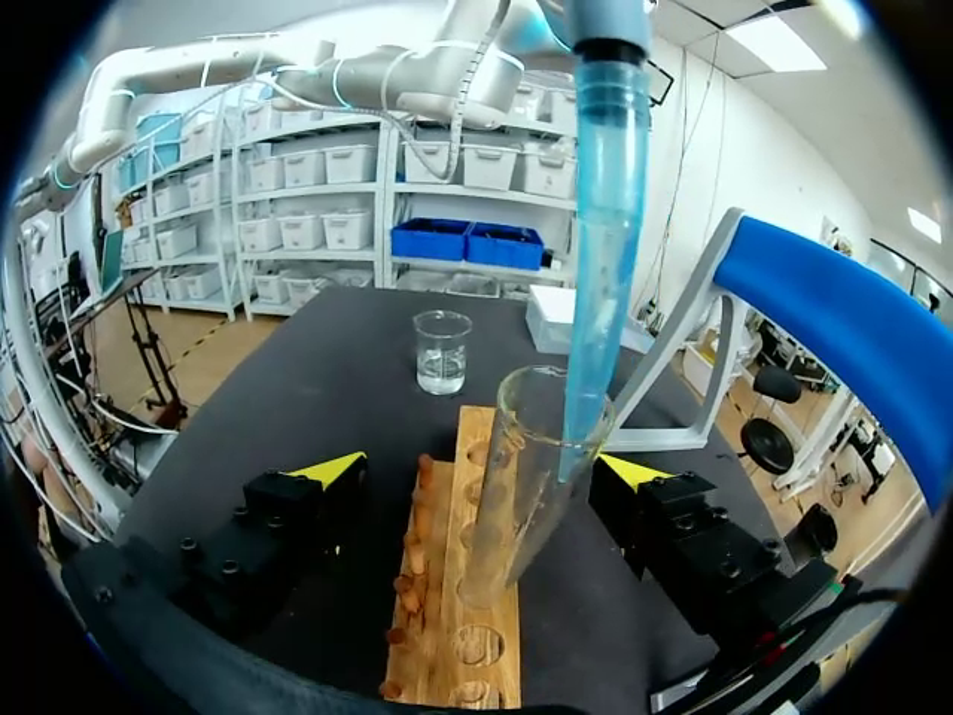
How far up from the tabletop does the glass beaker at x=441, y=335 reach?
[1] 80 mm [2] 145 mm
1
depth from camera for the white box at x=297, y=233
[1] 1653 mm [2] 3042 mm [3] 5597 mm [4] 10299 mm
1
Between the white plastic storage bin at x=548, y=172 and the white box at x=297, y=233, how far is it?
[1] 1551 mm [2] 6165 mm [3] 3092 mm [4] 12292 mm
1
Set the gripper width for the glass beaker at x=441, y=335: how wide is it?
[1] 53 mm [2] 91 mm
1
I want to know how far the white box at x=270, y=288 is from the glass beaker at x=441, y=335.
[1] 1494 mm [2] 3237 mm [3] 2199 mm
3
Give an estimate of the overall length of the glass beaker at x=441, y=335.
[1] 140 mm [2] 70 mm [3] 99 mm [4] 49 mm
3
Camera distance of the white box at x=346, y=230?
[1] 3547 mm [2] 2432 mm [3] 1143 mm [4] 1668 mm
4
